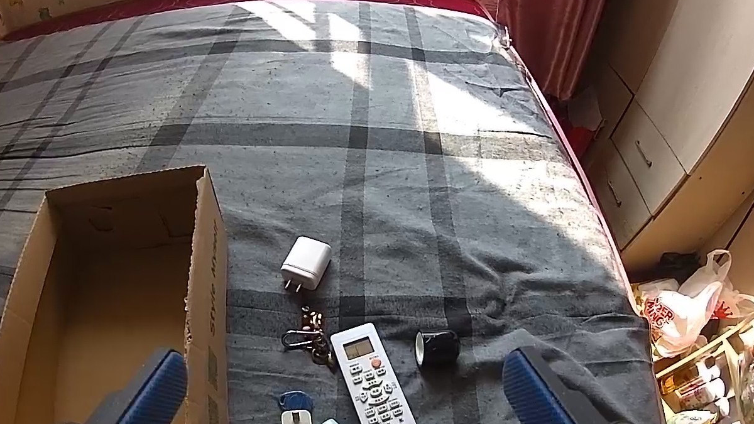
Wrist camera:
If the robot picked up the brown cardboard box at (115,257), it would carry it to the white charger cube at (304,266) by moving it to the right in the frame.
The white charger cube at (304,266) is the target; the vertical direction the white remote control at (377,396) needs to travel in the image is up.
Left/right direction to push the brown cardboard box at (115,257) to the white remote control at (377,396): right.
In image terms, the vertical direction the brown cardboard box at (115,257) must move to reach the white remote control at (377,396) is down.
